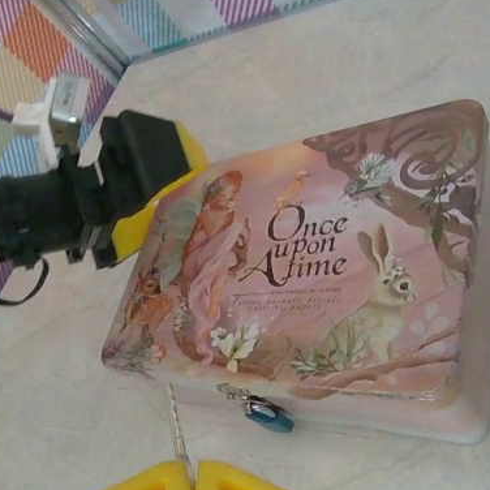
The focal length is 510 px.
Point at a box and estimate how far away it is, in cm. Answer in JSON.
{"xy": [316, 282], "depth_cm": 29.4}
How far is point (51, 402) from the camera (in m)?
0.547
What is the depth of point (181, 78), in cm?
70.3
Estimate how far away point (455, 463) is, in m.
0.283
